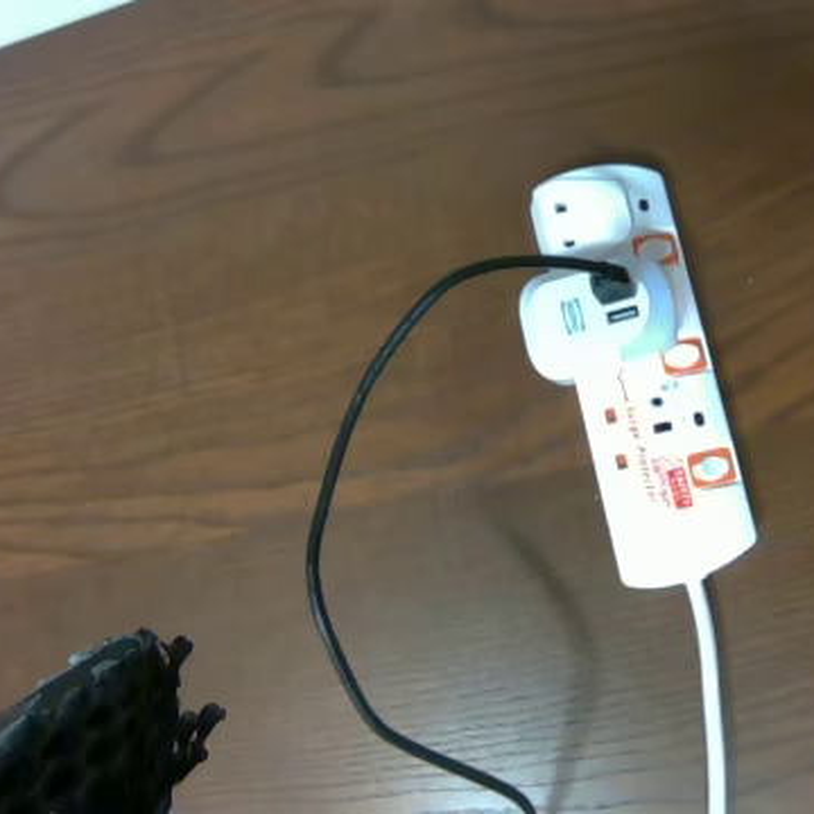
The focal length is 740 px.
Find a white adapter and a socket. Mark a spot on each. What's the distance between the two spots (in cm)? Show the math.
White adapter: at (575, 328), depth ≈ 33.1 cm
Socket: at (645, 387), depth ≈ 35.2 cm
Gap in the image plane ≈ 4.4 cm
Depth gap = 35.2 - 33.1 = 2.1 cm
Distance = sqrt(gap in the image plane^2 + depth gap^2) = sqrt(4.4^2 + 2.1^2) = 4.9 cm
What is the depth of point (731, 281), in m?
0.38
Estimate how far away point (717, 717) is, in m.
0.34
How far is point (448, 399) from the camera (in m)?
0.40
